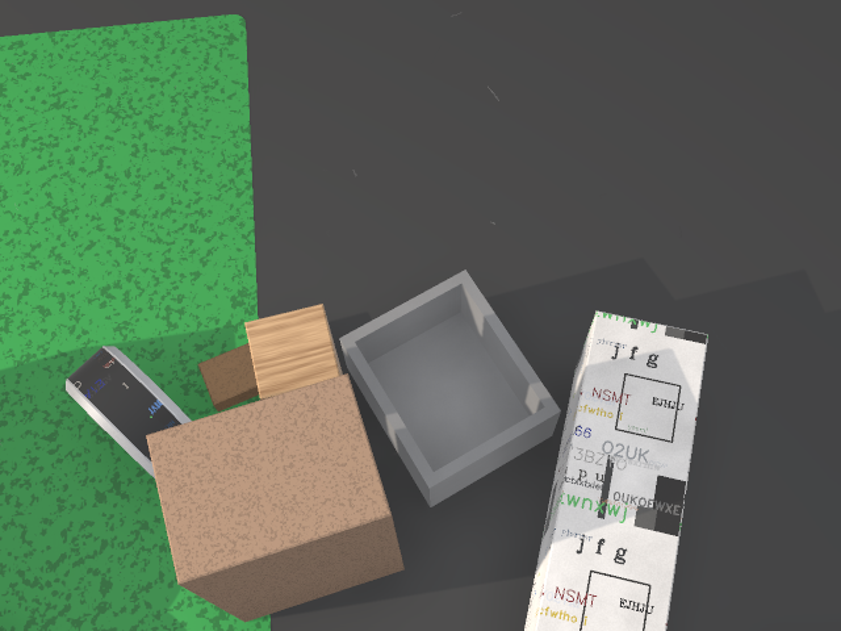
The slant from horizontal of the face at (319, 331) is 1 deg.
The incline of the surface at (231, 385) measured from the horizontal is 0 deg.
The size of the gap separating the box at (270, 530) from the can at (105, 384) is 0.015 meters.
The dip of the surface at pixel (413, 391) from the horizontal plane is 0 deg.
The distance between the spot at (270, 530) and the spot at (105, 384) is 0.154 meters.
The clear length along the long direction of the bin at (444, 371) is 0.089 meters.
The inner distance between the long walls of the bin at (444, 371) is 0.072 meters.
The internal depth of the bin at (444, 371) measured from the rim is 0.043 meters.
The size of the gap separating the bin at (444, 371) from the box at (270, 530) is 0.016 meters.
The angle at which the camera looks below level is 67 deg.
